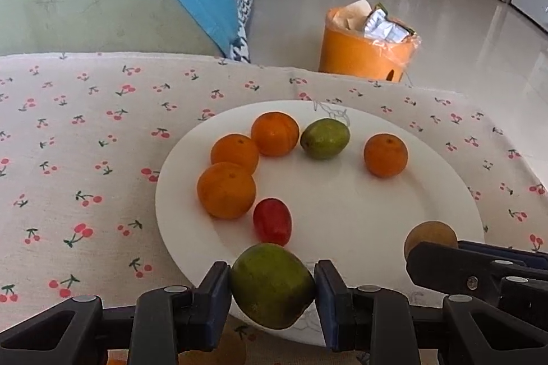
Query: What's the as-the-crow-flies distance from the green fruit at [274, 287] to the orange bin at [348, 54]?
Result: 0.705 metres
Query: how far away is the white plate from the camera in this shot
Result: 0.257 metres
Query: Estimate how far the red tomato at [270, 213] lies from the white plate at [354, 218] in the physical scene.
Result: 0.060 metres
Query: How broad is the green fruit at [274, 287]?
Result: 0.029 metres
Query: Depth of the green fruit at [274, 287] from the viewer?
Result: 0.134 metres
